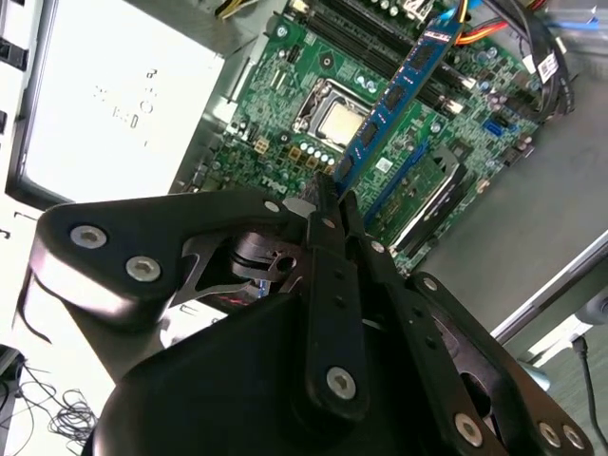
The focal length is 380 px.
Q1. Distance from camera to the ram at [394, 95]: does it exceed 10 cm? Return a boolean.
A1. True

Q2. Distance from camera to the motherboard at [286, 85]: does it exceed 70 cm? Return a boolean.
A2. False

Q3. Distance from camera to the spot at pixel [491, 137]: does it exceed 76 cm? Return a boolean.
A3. False

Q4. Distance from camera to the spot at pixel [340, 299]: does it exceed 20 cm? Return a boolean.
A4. False

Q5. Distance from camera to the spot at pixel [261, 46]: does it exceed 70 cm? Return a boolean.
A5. False

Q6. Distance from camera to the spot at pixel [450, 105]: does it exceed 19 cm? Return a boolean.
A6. True

